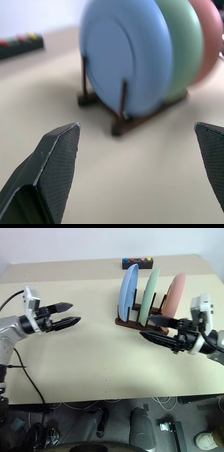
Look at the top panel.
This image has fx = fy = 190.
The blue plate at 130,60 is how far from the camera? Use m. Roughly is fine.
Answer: roughly 0.24 m
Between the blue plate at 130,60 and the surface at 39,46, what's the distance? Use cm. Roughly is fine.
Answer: roughly 46 cm
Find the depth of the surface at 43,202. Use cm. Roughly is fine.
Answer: roughly 6 cm
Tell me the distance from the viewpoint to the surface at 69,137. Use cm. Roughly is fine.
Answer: roughly 9 cm
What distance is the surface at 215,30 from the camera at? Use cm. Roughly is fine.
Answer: roughly 30 cm
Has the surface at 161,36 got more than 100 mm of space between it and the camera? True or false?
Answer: true
